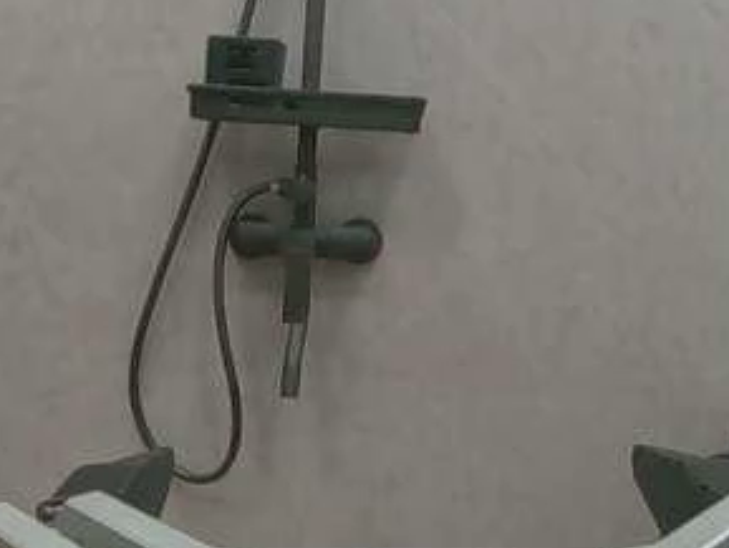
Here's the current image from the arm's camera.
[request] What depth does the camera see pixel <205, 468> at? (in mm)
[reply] Approx. 1335 mm
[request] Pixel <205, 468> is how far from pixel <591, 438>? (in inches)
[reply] Approx. 20.1 in
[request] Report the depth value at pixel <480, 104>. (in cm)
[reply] Approx. 126.2 cm
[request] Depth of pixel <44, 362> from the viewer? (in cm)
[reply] Approx. 131.9 cm
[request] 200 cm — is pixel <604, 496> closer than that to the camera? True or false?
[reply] True
